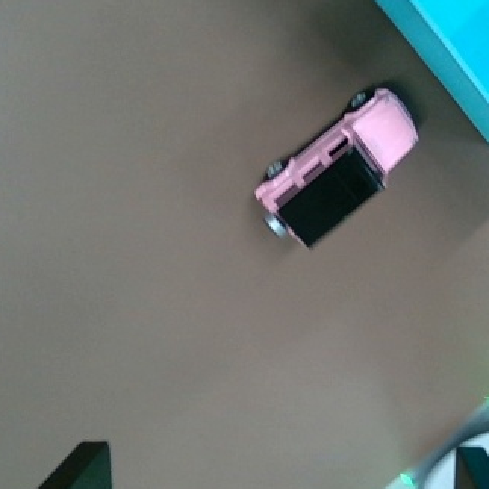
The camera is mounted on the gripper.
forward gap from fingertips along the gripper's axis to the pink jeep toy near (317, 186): 263 mm
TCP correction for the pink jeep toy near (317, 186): right 7 mm; up 70 mm
